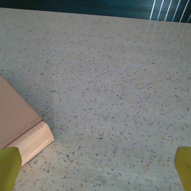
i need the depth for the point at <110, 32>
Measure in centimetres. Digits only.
35.7
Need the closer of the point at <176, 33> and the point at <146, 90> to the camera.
point at <146, 90>
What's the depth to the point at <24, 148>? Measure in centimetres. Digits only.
14.7
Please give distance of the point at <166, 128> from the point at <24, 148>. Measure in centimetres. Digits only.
16.6
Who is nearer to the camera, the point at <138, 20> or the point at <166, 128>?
point at <166, 128>
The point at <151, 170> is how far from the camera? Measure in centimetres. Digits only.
16.4
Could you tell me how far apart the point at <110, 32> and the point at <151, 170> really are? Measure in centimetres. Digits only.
29.7
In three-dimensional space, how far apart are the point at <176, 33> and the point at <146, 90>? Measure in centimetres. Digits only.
20.7
